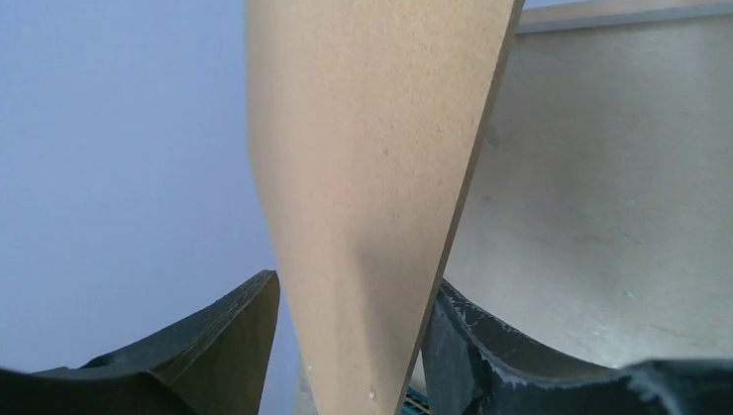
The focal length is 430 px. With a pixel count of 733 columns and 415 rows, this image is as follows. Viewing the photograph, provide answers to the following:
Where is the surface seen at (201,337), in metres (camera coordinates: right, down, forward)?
(-0.033, 0.026, 0.086)

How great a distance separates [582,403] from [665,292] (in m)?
0.327

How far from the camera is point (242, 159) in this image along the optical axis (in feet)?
2.118

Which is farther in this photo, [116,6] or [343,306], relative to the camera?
[116,6]

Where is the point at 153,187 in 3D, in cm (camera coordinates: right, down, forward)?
(-29.1, -2.7, 57.8)

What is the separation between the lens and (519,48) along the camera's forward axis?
418 mm

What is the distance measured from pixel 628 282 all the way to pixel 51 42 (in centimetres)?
65.6

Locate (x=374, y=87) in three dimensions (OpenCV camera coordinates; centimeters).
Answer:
(0.3, -3.9, 13.7)

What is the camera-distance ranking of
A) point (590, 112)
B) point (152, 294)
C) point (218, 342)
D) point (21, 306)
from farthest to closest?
point (152, 294)
point (21, 306)
point (590, 112)
point (218, 342)

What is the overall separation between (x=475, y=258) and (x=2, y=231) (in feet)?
1.767

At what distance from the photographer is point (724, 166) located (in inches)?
11.20

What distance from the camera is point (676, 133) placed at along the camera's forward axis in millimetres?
308

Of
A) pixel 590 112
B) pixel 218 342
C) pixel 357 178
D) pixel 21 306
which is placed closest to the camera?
pixel 218 342

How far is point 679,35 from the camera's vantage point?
1.022ft

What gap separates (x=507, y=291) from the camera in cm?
40.8

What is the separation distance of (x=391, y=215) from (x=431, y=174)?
0.091ft

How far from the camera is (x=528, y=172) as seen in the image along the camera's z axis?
0.400m

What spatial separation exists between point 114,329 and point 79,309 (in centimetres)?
5.0

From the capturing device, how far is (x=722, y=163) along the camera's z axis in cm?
28.5

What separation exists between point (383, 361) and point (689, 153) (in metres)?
0.289

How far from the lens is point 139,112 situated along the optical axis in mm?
561

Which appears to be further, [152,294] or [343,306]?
[152,294]

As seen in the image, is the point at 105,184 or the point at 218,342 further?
the point at 105,184
